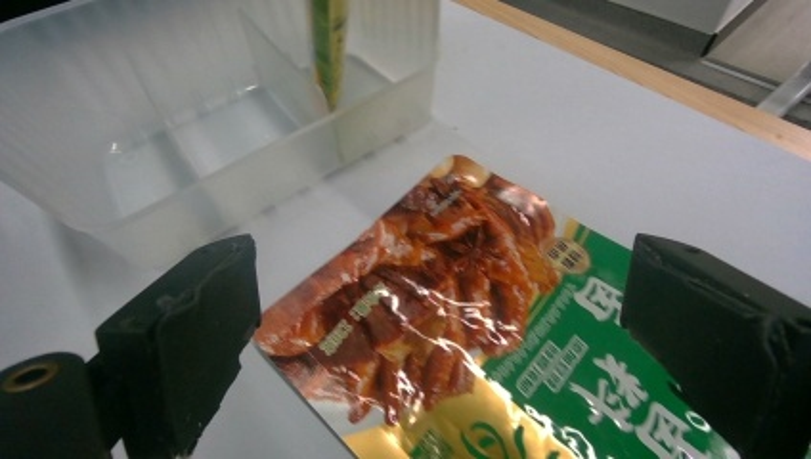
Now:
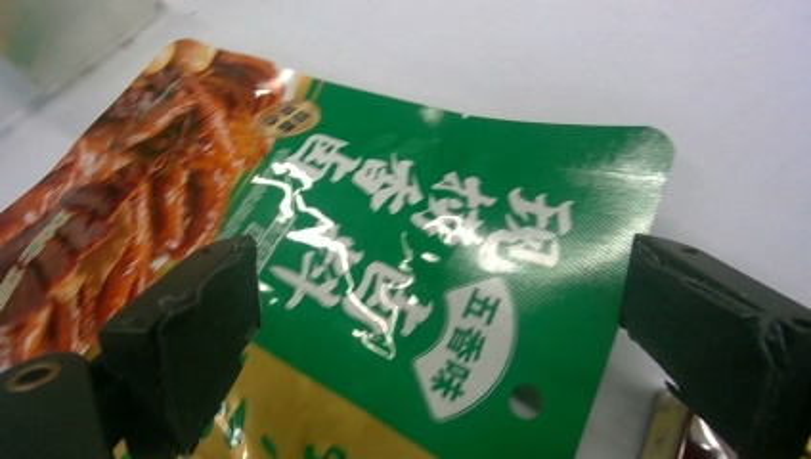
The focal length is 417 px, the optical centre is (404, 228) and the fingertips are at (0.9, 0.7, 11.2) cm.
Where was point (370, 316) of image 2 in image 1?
[659, 449]
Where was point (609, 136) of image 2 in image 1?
out of view
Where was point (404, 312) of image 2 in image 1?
[685, 454]
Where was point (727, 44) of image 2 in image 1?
out of view
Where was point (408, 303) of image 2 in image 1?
[687, 446]
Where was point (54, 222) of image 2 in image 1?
[375, 291]
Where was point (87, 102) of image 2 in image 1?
[370, 184]
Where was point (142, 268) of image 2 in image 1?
[460, 353]
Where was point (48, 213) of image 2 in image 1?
[363, 279]
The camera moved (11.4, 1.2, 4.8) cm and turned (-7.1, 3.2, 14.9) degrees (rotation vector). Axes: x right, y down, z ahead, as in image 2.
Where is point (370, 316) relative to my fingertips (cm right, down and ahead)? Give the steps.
In image 1: (659, 449)
Lens distortion: small
Corrected for the turn = (659, 449) rotated by (7.1, -3.2, -14.9) degrees = (655, 318)
Disparity in x = 655 - 370 = 285 px
Pixels from centre = 655 - 404 = 251 px
Depth = (focal length * move right - pixels from centre * move ahead) / disparity = (417 * 11.4 - 251 * 4.8) / 285 = (4753.8 - 1204.8) / 285 = 3549 / 285 = 12.5 cm
Right of the camera = (x - centre x) * depth / focal length = (370 - 404) * 12.5 / 417 = -1.0 cm
Down from the camera = (y - centre y) * depth / focal length = (316 - 228) * 12.5 / 417 = 2.6 cm
Offset = (right, down, depth) - fingertips = (-1.0, 2.6, 12.5) - (0.9, 0.7, 11.2) = (-1.9, 1.9, 1.3) cm
If I closed now, would that point be between the fingertips? no
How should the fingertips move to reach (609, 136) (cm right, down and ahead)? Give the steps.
In image 1: out of view, so can't triangulate
Depth: about 12.9 cm
Right of the camera = (x - centre x) * depth / focal length = (609 - 404) * 12.9 / 417 = 6.3 cm
Down from the camera = (y - centre y) * depth / focal length = (136 - 228) * 12.9 / 417 = -2.8 cm
Offset = (right, down, depth) - fingertips = (6.3, -2.8, 12.9) - (0.9, 0.7, 11.2) = (5.4, -3.5, 1.7) cm
If I closed now, would that point be between the fingertips? no
